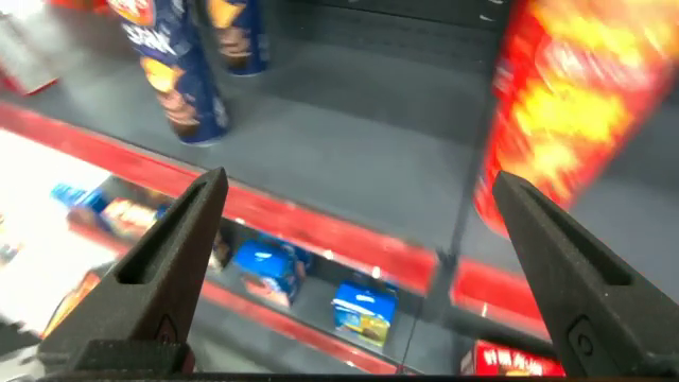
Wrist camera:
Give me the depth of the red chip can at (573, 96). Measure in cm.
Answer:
21.0
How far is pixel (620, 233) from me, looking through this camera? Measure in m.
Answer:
0.306
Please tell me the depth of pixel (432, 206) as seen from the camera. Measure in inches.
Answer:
13.5
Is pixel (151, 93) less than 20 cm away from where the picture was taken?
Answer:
no
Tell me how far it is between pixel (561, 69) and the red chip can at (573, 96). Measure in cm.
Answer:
1.8
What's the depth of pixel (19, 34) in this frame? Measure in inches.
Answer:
17.6
